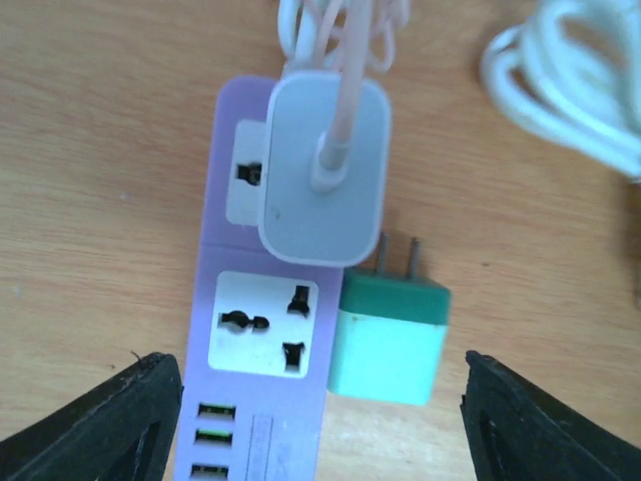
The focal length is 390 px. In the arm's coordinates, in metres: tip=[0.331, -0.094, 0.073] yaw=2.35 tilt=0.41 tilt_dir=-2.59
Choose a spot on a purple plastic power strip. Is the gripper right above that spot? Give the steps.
Purple plastic power strip: pixel (232, 249)
Going straight down, the gripper lands at: (309, 331)
Offset right in the image ≈ -0.026 m
Offset up in the image ≈ 0.028 m
Image right, in the arm's axes = (cos(yaw), sin(yaw)) = (cos(2.35), sin(2.35)) = (-0.703, 0.711)
Image up, in the arm's axes = (-sin(yaw), cos(yaw)) = (-0.711, -0.703)
Move = offset right × image right + offset up × image up = -0.026 × (-0.703, 0.711) + 0.028 × (-0.711, -0.703) = (-0.002, -0.038) m
New position = tip + move = (0.331, -0.094) + (-0.002, -0.038) = (0.329, -0.132) m
Length of the move = √((-0.002)² + (-0.038)²) = 0.038 m
Lined up (within 0.02 m)? 0.038 ≥ 0.02, so no
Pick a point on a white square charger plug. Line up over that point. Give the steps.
White square charger plug: pixel (326, 165)
Going straight down, the gripper lands at: (309, 331)
Offset right in the image ≈ 0.000 m
Offset up in the image ≈ 0.049 m
Image right, in the arm's axes = (cos(yaw), sin(yaw)) = (cos(2.35), sin(2.35)) = (-0.703, 0.711)
Image up, in the arm's axes = (-sin(yaw), cos(yaw)) = (-0.711, -0.703)
Move = offset right × image right + offset up × image up = 0.000 × (-0.703, 0.711) + 0.049 × (-0.711, -0.703) = (-0.035, -0.034) m
New position = tip + move = (0.331, -0.094) + (-0.035, -0.034) = (0.296, -0.128) m
Length of the move = √((-0.035)² + (-0.034)²) = 0.049 m
Lined up already (within 0.02 m)? 0.049 ≥ 0.02, so no
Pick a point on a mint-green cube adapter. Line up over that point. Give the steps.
Mint-green cube adapter: pixel (389, 346)
Going straight down, the gripper lands at: (309, 331)
Offset right in the image ≈ 0.028 m
Offset up in the image ≈ -0.006 m
Image right, in the arm's axes = (cos(yaw), sin(yaw)) = (cos(2.35), sin(2.35)) = (-0.703, 0.711)
Image up, in the arm's axes = (-sin(yaw), cos(yaw)) = (-0.711, -0.703)
Move = offset right × image right + offset up × image up = 0.028 × (-0.703, 0.711) + (-0.006) × (-0.711, -0.703) = (-0.015, 0.024) m
New position = tip + move = (0.331, -0.094) + (-0.015, 0.024) = (0.316, -0.070) m
Length of the move = √((-0.015)² + 0.024²) = 0.028 m
Lined up already (within 0.02 m)? 0.028 ≥ 0.02, so no
